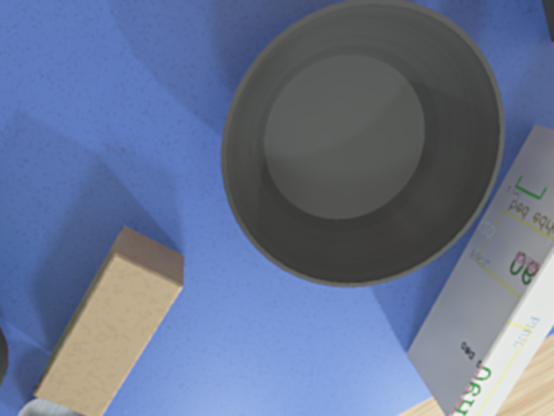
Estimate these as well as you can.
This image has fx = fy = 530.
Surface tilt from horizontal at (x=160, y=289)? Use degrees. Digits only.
0
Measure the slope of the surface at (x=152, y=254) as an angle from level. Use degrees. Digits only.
90
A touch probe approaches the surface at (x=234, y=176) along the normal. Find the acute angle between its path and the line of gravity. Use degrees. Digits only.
64
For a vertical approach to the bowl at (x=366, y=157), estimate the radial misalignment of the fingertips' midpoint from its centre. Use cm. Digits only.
7.3
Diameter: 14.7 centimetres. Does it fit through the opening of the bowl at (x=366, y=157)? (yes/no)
no
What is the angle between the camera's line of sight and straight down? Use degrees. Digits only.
21
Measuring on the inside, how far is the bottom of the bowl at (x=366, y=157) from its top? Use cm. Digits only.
2.5
